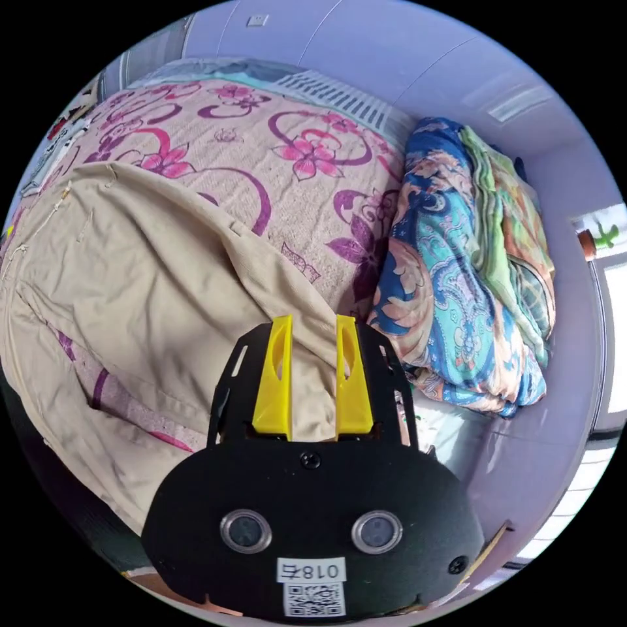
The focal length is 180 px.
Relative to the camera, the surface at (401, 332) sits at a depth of 9 inches.
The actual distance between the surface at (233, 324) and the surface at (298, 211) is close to 8 inches.
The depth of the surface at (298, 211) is 11 inches.
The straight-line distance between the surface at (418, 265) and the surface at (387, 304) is 3 inches.
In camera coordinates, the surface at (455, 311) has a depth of 9 inches.
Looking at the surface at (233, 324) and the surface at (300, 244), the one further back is the surface at (300, 244).
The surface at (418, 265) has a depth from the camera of 9 inches.
